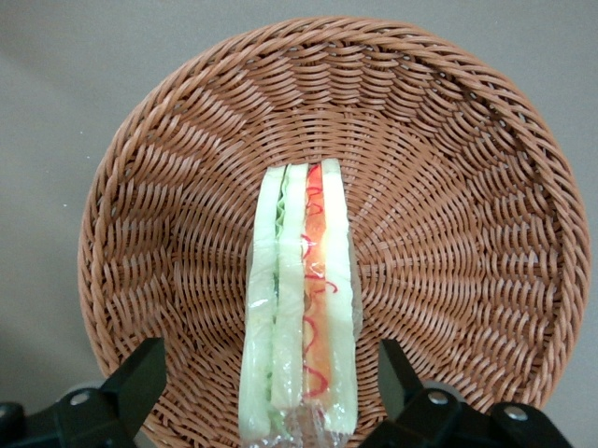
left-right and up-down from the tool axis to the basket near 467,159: 11.9 cm right; 8.5 cm up
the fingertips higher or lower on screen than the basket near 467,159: lower
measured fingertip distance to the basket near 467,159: 16.7 cm
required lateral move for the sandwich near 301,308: right
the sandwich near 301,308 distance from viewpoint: 16.0 cm
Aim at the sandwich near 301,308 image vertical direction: up
